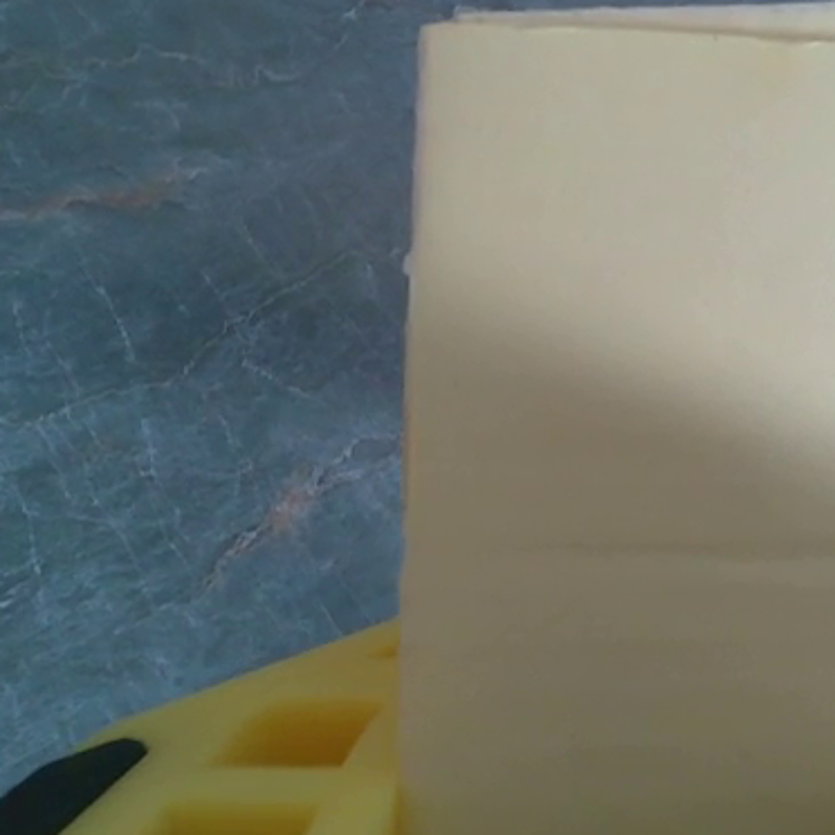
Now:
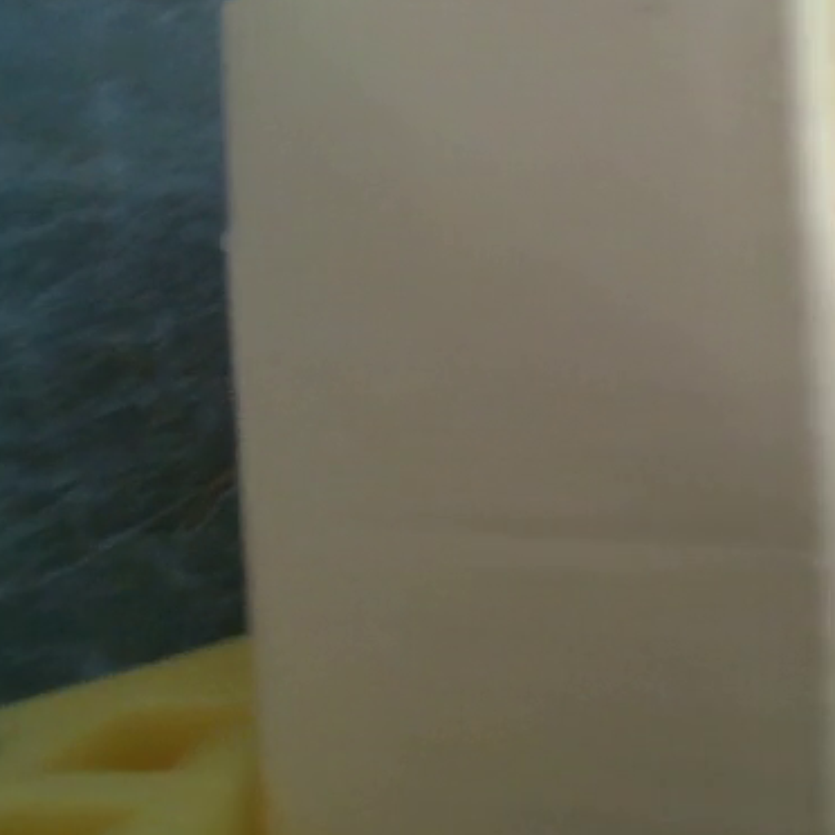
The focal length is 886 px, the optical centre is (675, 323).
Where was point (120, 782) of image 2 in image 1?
on the gripper
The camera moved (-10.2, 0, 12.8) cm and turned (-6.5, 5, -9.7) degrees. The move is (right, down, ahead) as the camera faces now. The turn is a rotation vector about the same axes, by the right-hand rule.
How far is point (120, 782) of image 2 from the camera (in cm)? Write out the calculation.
In image 1: it moves with the camera, so can't triangulate
Depth by eye ≈ 5.9 cm
